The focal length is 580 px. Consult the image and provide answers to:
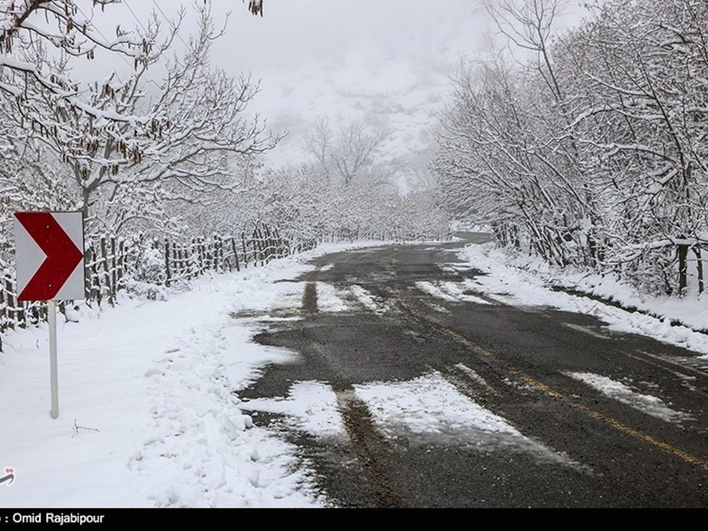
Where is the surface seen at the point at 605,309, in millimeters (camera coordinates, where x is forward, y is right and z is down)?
(12375, 5356, 934)

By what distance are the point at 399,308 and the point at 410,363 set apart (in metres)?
5.02

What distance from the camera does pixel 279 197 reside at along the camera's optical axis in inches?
1434

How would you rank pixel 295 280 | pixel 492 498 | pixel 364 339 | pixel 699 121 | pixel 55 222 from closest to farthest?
1. pixel 492 498
2. pixel 55 222
3. pixel 364 339
4. pixel 699 121
5. pixel 295 280

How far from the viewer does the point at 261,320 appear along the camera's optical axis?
11930 millimetres

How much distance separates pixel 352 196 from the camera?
7313 centimetres

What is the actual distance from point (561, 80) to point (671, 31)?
9.46m

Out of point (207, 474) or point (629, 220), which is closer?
point (207, 474)

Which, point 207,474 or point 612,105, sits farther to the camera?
point 612,105

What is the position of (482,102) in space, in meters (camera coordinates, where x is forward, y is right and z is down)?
(20.61, 4.57, -5.79)

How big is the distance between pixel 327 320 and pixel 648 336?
5864 millimetres

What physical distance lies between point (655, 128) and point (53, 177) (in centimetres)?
1623

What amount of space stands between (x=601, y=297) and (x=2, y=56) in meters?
12.9

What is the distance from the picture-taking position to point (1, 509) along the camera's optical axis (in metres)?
3.76

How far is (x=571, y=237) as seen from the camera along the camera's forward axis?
61.6 ft

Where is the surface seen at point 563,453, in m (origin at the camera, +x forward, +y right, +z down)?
(4.98, 1.80, 1.61)

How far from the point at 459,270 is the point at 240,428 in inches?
691

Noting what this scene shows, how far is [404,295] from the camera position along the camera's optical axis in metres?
15.4

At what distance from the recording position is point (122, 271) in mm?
14216

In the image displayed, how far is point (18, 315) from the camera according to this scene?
9.38 m

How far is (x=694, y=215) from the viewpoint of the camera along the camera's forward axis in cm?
1128

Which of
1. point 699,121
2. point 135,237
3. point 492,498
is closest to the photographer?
point 492,498

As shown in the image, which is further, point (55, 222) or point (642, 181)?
point (642, 181)
